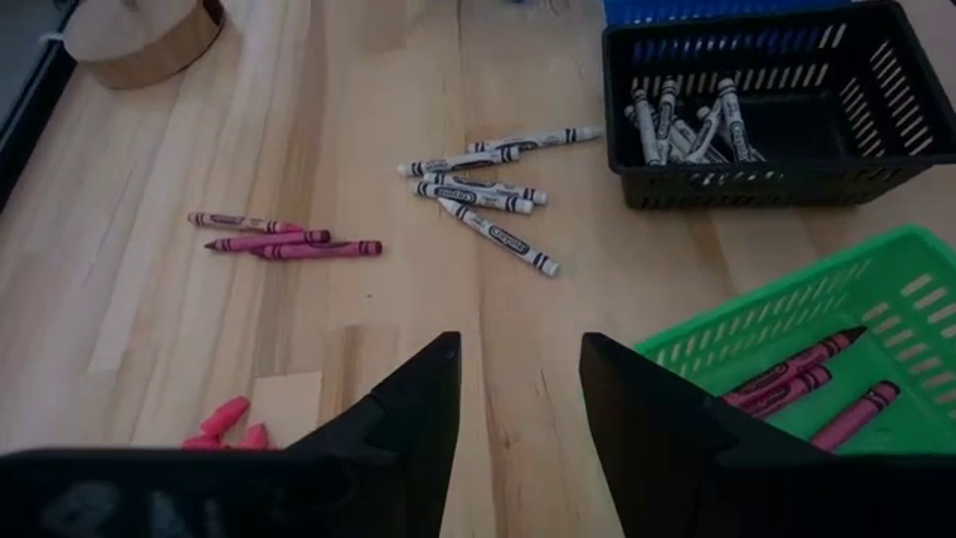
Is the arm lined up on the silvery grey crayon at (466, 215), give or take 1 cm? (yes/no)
no
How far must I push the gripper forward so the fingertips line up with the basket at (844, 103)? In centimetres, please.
It's 20.6 cm.
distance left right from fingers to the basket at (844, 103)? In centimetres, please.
My estimate is 20.5 cm right.
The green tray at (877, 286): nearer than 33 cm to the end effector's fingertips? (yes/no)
yes
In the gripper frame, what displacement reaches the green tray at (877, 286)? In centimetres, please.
Move the gripper 16.9 cm right, 2.4 cm down and 10.6 cm forward.
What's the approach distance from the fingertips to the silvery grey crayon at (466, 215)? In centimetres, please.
Around 19.7 cm to go.
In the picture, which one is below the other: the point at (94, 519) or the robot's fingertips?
The point at (94, 519) appears below the robot's fingertips in the picture.
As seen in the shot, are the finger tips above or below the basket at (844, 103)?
In the shot, the finger tips are below the basket at (844, 103).
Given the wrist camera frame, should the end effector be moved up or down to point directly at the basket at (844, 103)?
Up, in the camera frame.
